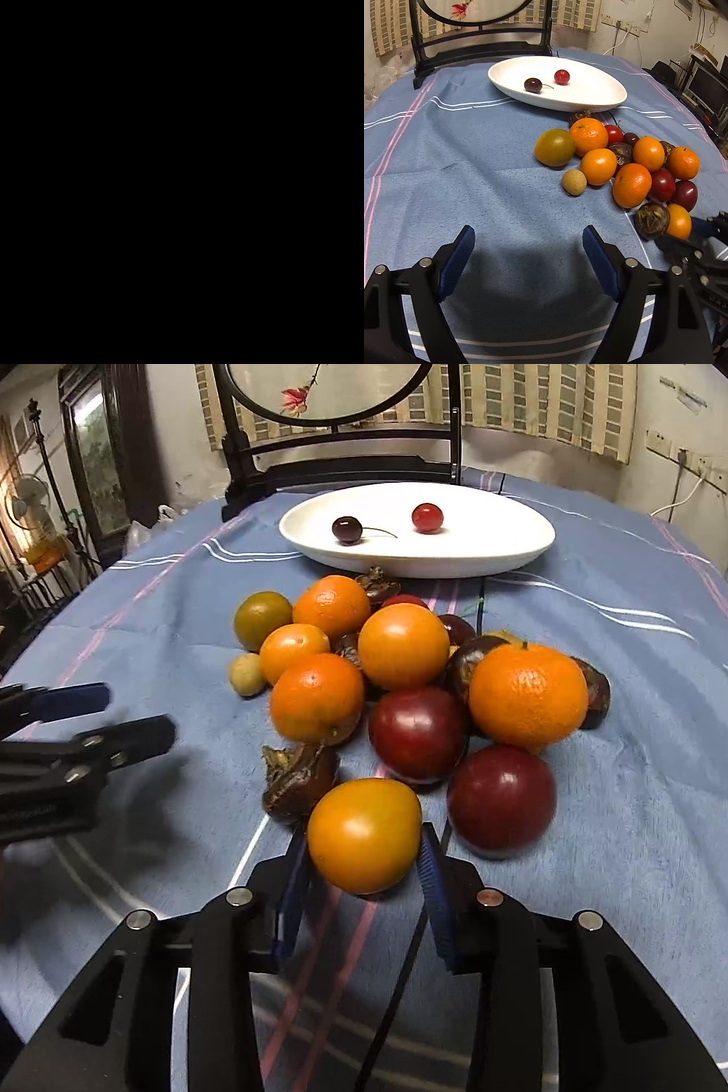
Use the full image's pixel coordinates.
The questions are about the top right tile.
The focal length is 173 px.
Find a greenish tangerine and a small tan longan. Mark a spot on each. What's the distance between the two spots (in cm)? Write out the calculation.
Greenish tangerine: pixel (554, 147), depth ≈ 15.5 cm
Small tan longan: pixel (573, 182), depth ≈ 14.7 cm
Gap across the image ≈ 3.6 cm
Depth gap = 15.5 - 14.7 = 0.8 cm
Straight-line distance = √(gap across the image² + depth gap²) = √(3.6² + 0.8²) = 3.7 cm
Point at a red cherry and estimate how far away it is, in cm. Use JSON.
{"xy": [562, 76], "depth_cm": 27.1}
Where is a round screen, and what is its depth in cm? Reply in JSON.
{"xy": [479, 53], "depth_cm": 33.8}
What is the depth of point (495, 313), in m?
0.097
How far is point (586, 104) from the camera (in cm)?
19.0
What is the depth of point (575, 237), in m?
0.133
